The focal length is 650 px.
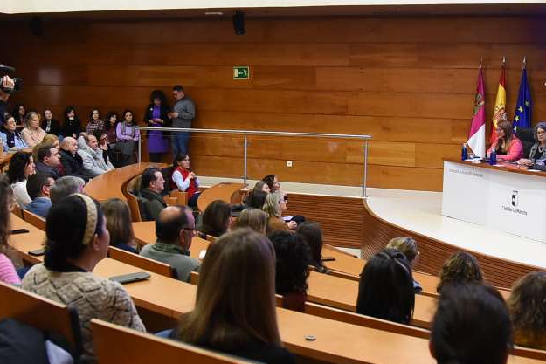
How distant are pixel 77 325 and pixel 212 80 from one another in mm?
8736

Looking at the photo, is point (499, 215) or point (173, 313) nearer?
point (173, 313)

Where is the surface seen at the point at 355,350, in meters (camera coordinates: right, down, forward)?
(0.26, 0.52, 2.05)

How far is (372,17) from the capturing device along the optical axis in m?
9.27

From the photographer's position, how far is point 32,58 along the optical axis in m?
11.5

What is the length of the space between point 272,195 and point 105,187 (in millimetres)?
2391

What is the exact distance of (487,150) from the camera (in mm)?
8689

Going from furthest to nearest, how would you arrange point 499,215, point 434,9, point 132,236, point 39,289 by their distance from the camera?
point 434,9 > point 499,215 > point 132,236 > point 39,289

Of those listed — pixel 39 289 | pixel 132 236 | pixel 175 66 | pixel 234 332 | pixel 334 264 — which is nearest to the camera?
pixel 234 332

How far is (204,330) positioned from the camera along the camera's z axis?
1731 millimetres

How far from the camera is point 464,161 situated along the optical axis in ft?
23.2

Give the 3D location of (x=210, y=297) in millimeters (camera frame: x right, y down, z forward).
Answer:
(-165, 304, 1758)

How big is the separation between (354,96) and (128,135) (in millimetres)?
3523

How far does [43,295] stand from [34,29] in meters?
9.85

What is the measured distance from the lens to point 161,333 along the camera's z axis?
2.14m

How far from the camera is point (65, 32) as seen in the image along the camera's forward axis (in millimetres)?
11150

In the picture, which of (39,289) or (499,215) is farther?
(499,215)

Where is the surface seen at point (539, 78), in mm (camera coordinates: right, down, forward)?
(3593, -1389, 8511)

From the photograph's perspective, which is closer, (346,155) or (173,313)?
(173,313)

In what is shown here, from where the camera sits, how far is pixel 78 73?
36.7ft

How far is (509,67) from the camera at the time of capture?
8647mm

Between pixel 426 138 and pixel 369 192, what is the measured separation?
1134 mm

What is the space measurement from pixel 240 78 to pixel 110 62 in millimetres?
2389
